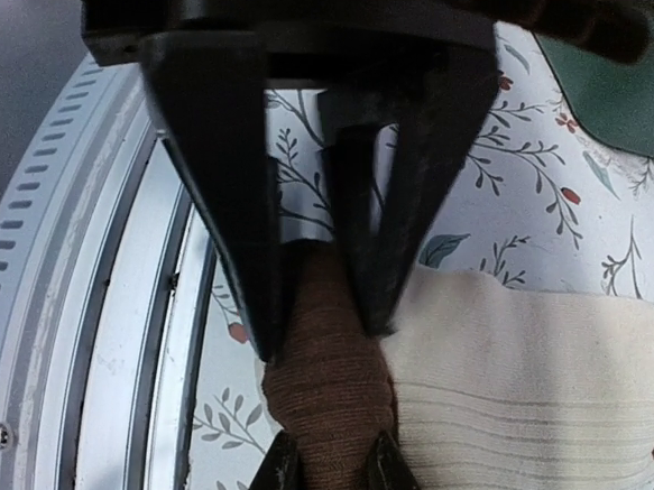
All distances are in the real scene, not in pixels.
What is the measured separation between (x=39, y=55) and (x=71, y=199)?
0.177 metres

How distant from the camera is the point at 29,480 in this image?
0.092 meters

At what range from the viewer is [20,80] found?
20.0 cm

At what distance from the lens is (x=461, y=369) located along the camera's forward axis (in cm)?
11.3

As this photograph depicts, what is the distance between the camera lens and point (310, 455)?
78 mm

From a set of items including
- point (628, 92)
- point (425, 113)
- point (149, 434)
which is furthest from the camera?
point (628, 92)

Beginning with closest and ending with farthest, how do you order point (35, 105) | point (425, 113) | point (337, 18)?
point (337, 18) → point (425, 113) → point (35, 105)

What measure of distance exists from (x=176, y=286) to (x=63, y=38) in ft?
0.826

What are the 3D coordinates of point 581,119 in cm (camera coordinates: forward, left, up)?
(17.0, -13.9, 6.9)

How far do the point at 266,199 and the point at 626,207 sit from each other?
181mm

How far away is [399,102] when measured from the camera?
88 millimetres

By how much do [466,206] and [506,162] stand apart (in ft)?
0.121

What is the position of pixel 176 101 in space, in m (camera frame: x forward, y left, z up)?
(0.054, 0.024, 0.023)

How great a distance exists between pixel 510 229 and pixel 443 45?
0.095 metres

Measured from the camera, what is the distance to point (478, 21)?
2.82 inches

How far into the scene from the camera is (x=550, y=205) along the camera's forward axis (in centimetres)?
15.0

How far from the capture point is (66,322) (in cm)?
12.2

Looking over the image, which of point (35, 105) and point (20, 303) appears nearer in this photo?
point (20, 303)

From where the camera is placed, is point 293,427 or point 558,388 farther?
point 558,388

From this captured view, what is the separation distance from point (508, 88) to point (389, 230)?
0.152m

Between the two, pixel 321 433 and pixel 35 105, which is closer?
pixel 321 433

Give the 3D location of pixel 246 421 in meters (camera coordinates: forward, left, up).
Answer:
(0.111, 0.026, -0.056)

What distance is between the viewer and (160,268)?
0.444 feet
